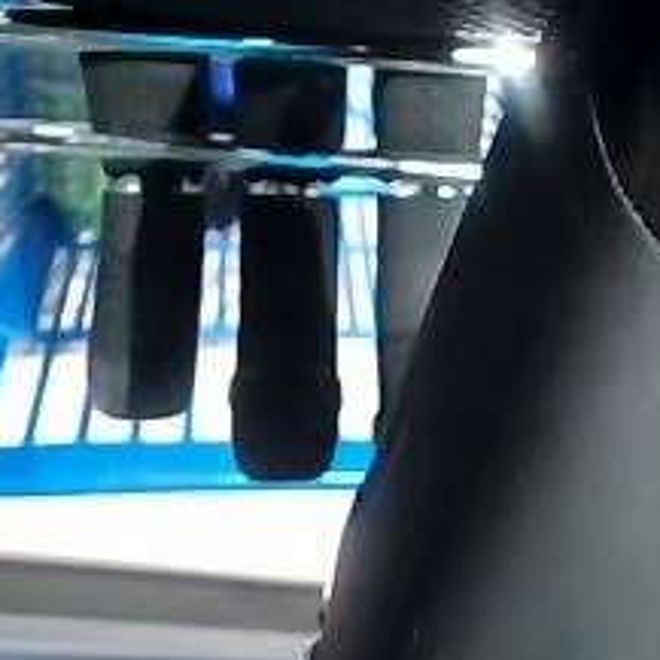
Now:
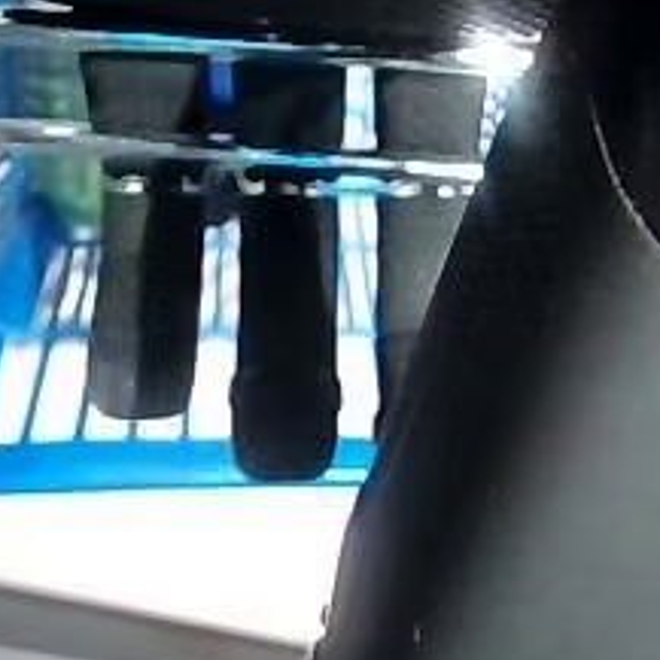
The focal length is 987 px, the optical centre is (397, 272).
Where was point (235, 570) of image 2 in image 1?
[307, 523]
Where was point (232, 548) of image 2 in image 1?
[302, 502]
